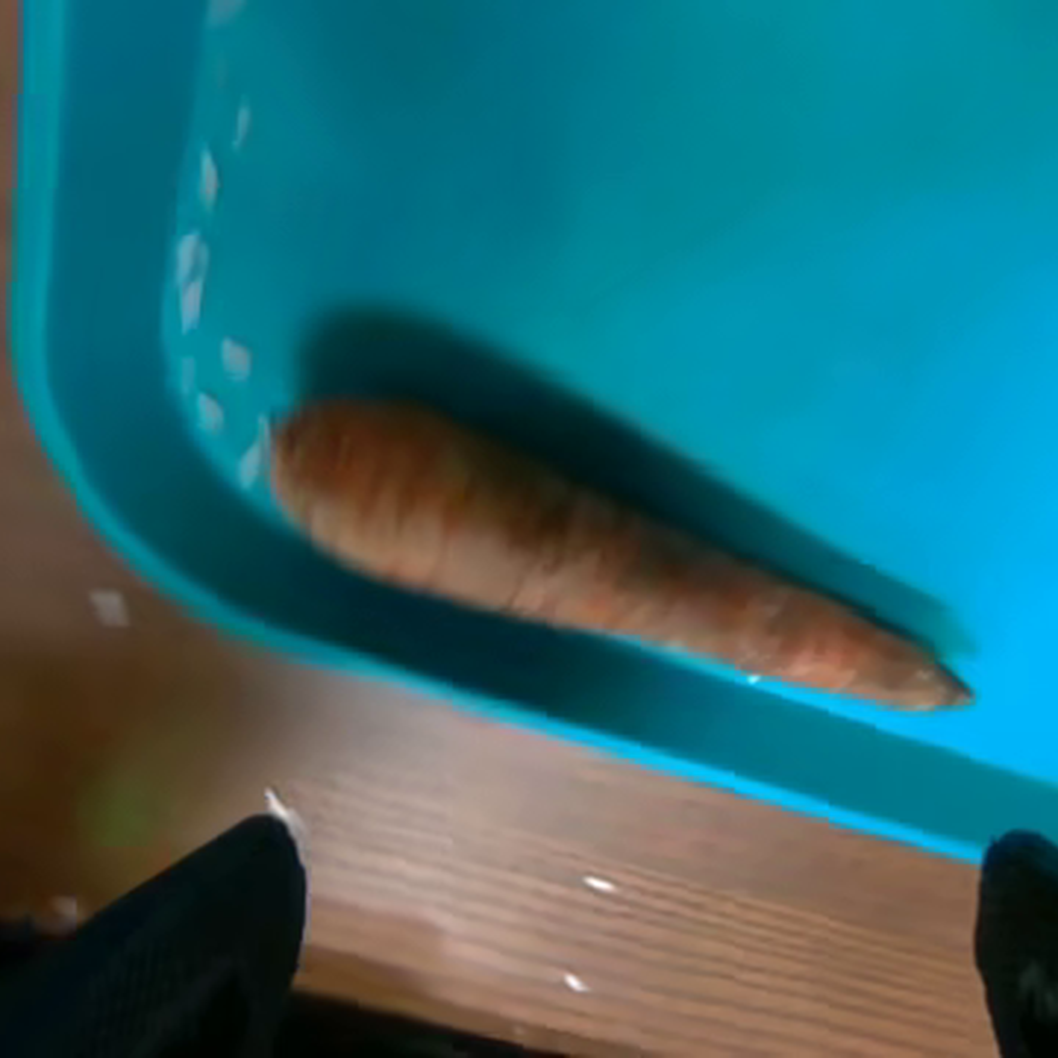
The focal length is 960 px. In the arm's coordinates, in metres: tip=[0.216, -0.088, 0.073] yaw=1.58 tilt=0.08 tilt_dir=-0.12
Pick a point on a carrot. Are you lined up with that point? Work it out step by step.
Carrot: at (580, 553)
Going straight down, the gripper lands at: (643, 547)
Offset right in the picture: about -0.010 m
Offset up in the picture: about 0.000 m
Picture right, in the arm's axes = (cos(yaw), sin(yaw)) = (cos(1.58), sin(1.58)) = (-0.009, 1.000)
Picture up, in the arm's axes = (-sin(yaw), cos(yaw)) = (-1.000, -0.009)
Move = offset right * picture right + offset up * picture up = -0.010 * (-0.009, 1.000) + 0.000 * (-1.000, -0.009) = (0.000, -0.010) m
New position = tip + move = (0.216, -0.088) + (0.000, -0.010) = (0.216, -0.098) m
Length of the move = sqrt(0.000^2 + (-0.010)^2) = 0.010 m
Lined up (within 0.02 m)? 0.010 < 0.02, so yes
